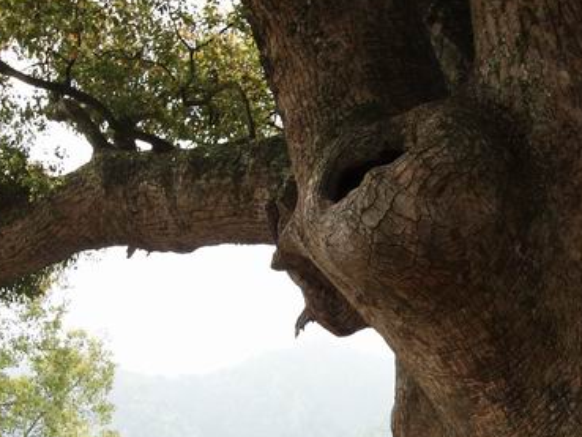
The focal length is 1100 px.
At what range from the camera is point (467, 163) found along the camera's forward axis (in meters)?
7.36

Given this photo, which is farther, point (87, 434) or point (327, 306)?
point (87, 434)

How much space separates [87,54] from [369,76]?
17.9ft

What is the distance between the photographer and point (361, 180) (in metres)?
7.65

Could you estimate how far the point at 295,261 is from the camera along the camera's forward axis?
9.81 meters

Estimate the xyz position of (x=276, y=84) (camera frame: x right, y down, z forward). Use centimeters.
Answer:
(-11, -107, 884)

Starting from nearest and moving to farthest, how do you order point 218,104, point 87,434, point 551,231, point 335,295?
point 551,231, point 335,295, point 218,104, point 87,434

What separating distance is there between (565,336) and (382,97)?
226 cm

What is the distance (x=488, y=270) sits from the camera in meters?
7.58

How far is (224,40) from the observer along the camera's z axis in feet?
48.4

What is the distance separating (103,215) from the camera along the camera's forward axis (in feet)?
37.7

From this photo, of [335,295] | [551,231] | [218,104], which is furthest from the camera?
[218,104]

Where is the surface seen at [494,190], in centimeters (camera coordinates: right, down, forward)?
(139, -19, 746)

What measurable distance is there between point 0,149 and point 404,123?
5894mm

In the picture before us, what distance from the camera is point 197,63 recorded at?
14.1 meters

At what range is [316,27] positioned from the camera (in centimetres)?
851

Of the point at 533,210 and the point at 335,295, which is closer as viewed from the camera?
the point at 533,210

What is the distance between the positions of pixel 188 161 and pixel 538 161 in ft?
14.0

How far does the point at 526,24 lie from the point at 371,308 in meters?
2.36

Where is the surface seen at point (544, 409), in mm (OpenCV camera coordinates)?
(1868, 1403, 7987)

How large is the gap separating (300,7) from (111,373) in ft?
76.2

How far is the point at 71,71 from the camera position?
42.4ft
